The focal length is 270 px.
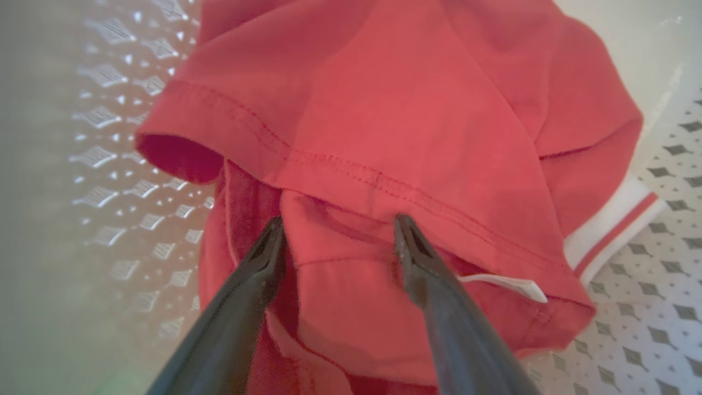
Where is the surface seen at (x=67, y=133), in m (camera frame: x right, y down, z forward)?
(-0.225, -0.045, 0.206)

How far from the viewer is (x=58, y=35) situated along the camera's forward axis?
0.20 metres

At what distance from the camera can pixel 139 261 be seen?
0.14m

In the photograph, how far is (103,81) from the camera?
163 millimetres

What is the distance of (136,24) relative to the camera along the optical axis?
18.8 cm

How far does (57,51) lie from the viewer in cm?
20.1

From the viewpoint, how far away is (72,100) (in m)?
0.20

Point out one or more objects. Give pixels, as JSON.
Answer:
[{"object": "white striped cuff", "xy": [608, 231]}, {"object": "small white label", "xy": [510, 285]}]

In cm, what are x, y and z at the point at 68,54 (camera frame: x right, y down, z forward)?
(-21.9, -10.6, 19.7)

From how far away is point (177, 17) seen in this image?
188 millimetres

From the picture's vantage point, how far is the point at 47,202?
8.89 inches
